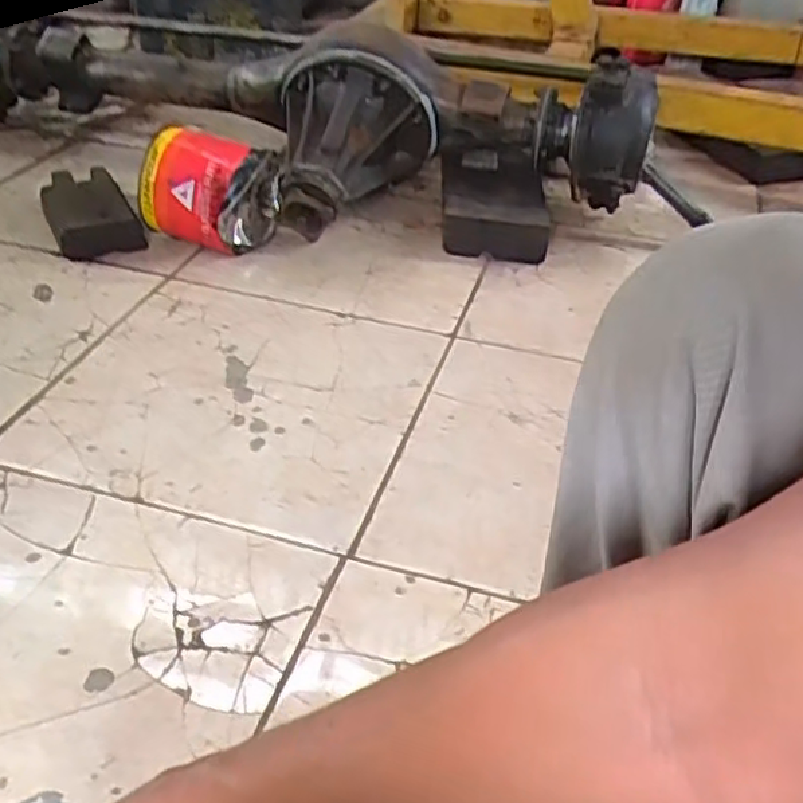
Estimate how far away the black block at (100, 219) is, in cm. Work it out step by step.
Edge pixels: (43, 214), (137, 215)
Physical span ~ 13.3 cm
Span in pixels = sqrt((137 - 43)**2 + (215 - 214)**2) = 94 px
Focal length ~ 850 px
Distance = focal length * physical span / span in pixels = 850 * 13.3 / 94 = 120.3 cm
